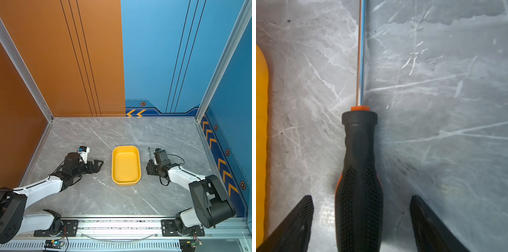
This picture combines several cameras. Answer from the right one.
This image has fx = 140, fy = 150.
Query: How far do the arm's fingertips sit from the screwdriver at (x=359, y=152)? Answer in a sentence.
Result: The distance separating the screwdriver at (x=359, y=152) from the fingertips is 3.4 centimetres.
